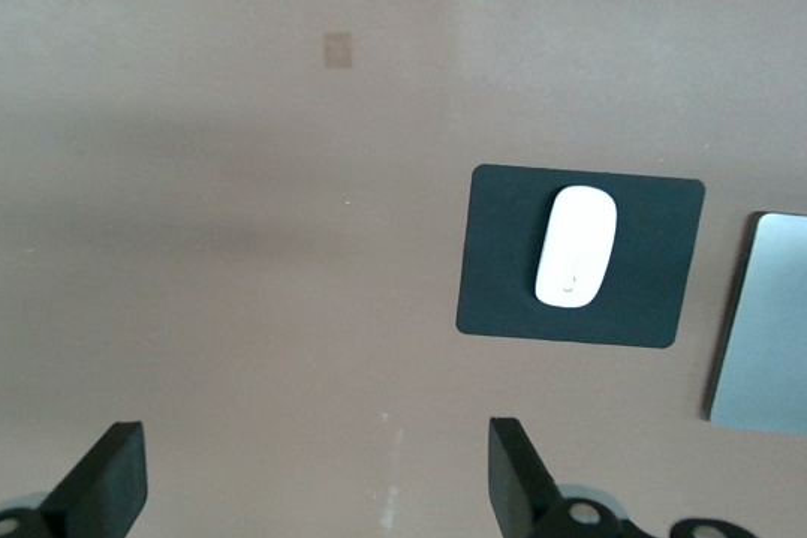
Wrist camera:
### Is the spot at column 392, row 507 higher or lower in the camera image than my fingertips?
In the camera image, the spot at column 392, row 507 appears lower than the fingertips.

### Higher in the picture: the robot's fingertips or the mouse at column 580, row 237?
The mouse at column 580, row 237 is higher in the picture.

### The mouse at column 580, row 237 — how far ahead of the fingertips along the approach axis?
Close to 34.9 cm.

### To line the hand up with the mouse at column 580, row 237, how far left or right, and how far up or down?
20.7 cm right and 0.8 cm up to line up with the mouse at column 580, row 237.

